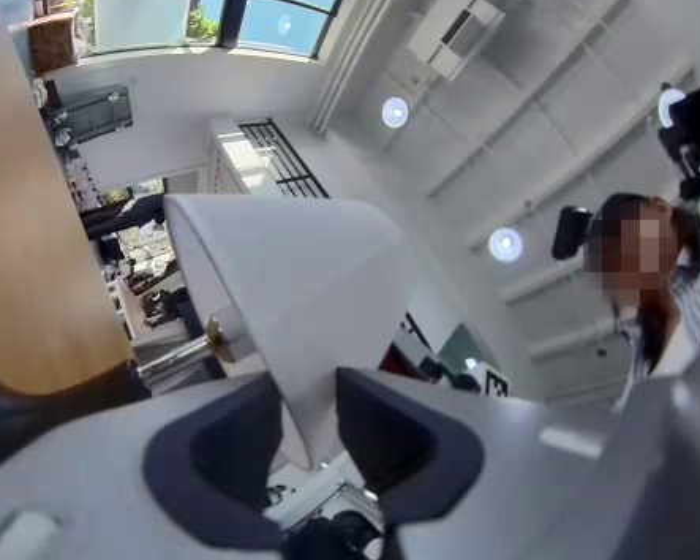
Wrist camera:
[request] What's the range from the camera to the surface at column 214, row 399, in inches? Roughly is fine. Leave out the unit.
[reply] 3
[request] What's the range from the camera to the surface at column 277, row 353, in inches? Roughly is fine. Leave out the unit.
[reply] 4
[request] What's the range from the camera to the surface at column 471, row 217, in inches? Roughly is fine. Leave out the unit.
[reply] 166
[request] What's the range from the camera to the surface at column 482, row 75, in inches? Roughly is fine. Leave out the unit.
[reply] 114
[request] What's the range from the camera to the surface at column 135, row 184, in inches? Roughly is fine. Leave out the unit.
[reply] 109
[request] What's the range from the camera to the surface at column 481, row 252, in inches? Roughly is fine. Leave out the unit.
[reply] 173
